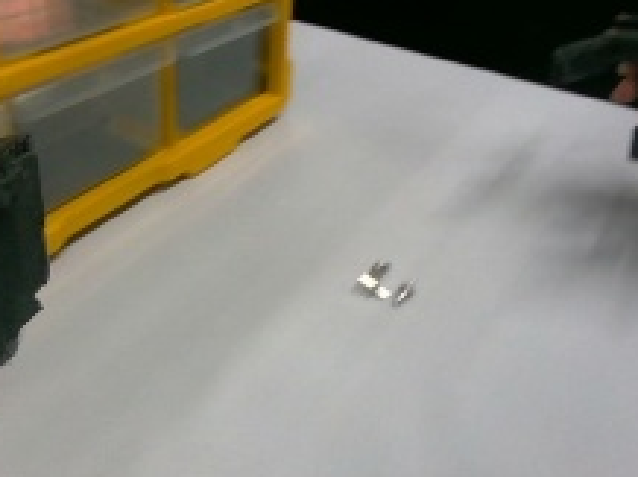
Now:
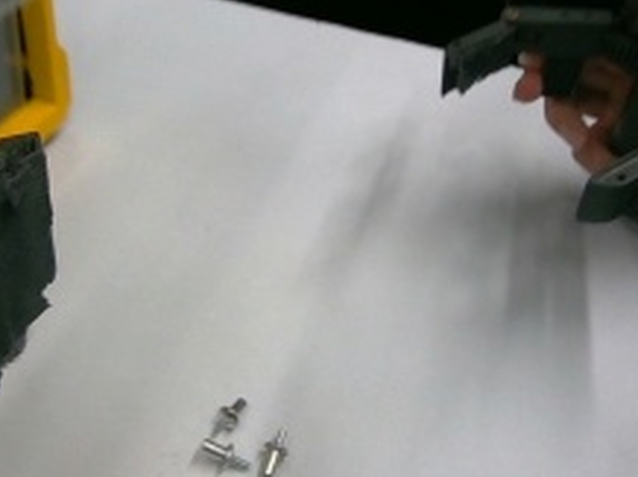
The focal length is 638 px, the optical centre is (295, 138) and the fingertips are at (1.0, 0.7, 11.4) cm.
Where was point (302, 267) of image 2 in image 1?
[436, 210]
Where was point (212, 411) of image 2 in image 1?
[367, 267]
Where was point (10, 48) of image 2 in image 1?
[256, 57]
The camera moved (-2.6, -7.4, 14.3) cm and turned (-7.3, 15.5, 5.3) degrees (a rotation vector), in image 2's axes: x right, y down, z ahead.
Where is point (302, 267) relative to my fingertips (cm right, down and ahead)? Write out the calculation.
In image 1: (436, 210)
Lens distortion: small
With the camera's turn undone = (436, 210) rotated by (7.3, -15.5, -5.3) degrees = (263, 122)
Shift in y = 122 - 267 = -145 px
Pixels from centre = 122 - 138 = -16 px
Depth = (focal length · move down - pixels from centre · move ahead) / shift = (638 · (-7.4) - (-16) · 14.3) / (-145) = (-4721.2 - (-228.8)) / (-145) = -4492.4 / (-145) = 31.0 cm
Right of the camera = (x - centre x) · depth / focal length = (302 - 295) · 31.0 / 638 = 0.3 cm
Down from the camera = (y - centre y) · depth / focal length = (267 - 138) · 31.0 / 638 = 6.3 cm
Offset = (right, down, depth) - fingertips = (0.3, 6.3, 31.0) - (1.0, 0.7, 11.4) = (-0.7, 5.6, 19.6) cm
If I closed now, would that point be between the fingertips? no
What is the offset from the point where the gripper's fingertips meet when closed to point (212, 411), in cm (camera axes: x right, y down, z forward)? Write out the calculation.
In image 1: (367, 267)
Lens distortion: small
With the camera's turn undone = (367, 267) rotated by (7.3, -15.5, -5.3) degrees = (201, 185)
Shift in y = 185 - 411 = -226 px
Pixels from centre = 185 - 138 = 47 px
Depth = (focal length · move down - pixels from centre · move ahead) / shift = (638 · (-7.4) - 47 · 14.3) / (-226) = (-4721.2 - 672.1) / (-226) = -5393.3 / (-226) = 23.9 cm
Right of the camera = (x - centre x) · depth / focal length = (212 - 295) · 23.9 / 638 = -3.1 cm
Down from the camera = (y - centre y) · depth / focal length = (411 - 138) · 23.9 / 638 = 10.2 cm
Offset = (right, down, depth) - fingertips = (-3.1, 10.2, 23.9) - (1.0, 0.7, 11.4) = (-4.1, 9.5, 12.5) cm
If I closed now, would that point be between the fingertips? no
